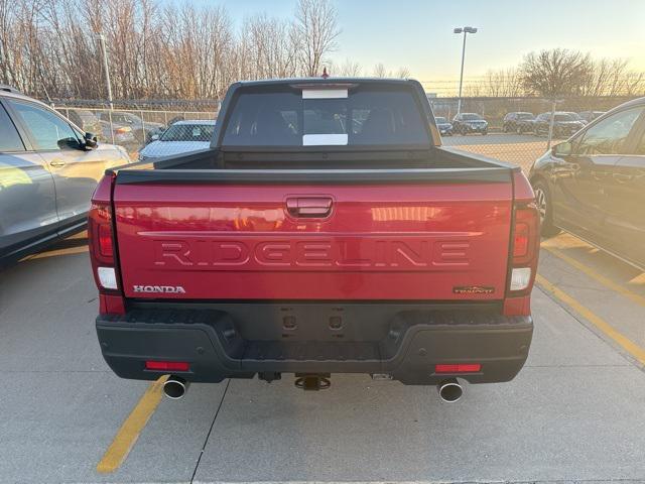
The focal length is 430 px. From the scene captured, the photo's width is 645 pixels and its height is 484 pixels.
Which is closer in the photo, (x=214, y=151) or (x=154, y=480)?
(x=154, y=480)

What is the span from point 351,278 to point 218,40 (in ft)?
127

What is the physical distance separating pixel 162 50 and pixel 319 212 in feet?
127

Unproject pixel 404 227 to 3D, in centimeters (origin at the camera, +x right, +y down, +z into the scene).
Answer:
(38, -7, 196)

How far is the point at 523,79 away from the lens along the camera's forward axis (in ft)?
171

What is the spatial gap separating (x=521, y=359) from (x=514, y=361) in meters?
0.04

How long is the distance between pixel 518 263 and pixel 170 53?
38740 mm

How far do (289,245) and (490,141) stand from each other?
25.5 meters

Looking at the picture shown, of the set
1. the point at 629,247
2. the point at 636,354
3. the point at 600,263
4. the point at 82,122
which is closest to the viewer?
the point at 636,354

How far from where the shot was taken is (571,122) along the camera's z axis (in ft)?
78.8

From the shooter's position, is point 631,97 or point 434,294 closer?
point 434,294

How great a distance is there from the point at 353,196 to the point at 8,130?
4456mm

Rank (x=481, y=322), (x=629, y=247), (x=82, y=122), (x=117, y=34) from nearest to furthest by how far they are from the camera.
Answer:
(x=481, y=322)
(x=629, y=247)
(x=82, y=122)
(x=117, y=34)

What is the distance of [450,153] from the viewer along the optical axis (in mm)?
3051

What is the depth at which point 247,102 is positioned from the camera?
3.56m

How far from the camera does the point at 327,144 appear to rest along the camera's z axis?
350cm

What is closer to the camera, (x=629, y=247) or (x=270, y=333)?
(x=270, y=333)

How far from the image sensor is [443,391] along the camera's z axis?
2289mm

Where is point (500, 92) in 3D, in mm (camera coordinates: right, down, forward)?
(21444, -18042, 51281)

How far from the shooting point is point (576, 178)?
5.18 meters

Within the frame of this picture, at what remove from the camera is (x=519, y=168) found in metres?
2.01

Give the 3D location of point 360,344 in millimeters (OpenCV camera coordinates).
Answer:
(191, 517, 2148)

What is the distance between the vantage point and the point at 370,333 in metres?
2.15
